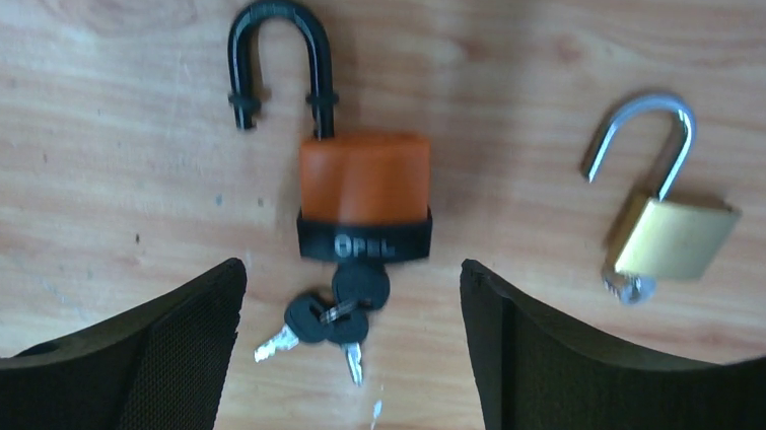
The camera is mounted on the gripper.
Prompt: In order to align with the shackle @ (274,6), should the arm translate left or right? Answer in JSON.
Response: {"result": "left"}

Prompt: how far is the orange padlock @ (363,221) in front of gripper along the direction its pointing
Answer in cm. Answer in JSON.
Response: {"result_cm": 0.9}

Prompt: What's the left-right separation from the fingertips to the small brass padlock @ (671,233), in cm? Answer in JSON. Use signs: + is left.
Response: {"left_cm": -11.7}

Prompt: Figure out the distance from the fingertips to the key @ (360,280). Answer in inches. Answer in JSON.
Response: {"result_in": 0.7}

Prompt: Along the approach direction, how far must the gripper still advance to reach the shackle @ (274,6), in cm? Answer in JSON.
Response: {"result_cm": 4.5}

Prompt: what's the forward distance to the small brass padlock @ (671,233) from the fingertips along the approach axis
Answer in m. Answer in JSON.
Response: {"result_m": 0.016}

